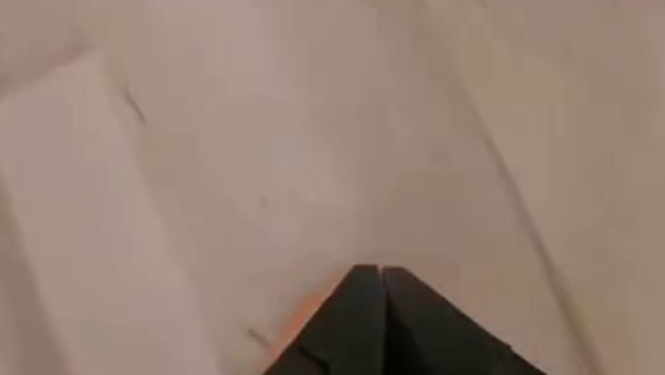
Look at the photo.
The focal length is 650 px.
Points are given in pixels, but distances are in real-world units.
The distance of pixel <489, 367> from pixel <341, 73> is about 121 mm.
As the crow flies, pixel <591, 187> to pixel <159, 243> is 118 mm.
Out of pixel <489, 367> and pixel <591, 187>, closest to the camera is pixel <489, 367>.
